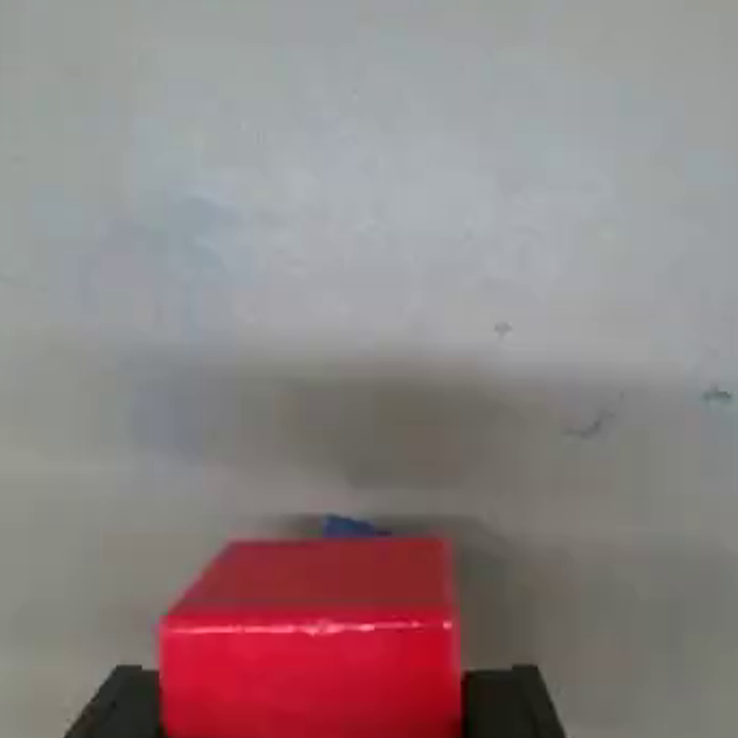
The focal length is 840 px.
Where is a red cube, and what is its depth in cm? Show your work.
Position in the image: (310, 653)
Edge pixels: (163, 713), (460, 709)
Size in the image = √((460 - 163)² + (713 - 709)²) = 297 px
Real size ≈ 4.6 cm
Distance = focal length · real size / size in the image = 840 · 4.6 / 297 = 13.0 cm
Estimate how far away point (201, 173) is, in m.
0.225
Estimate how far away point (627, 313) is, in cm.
22.6
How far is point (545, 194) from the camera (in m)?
0.222
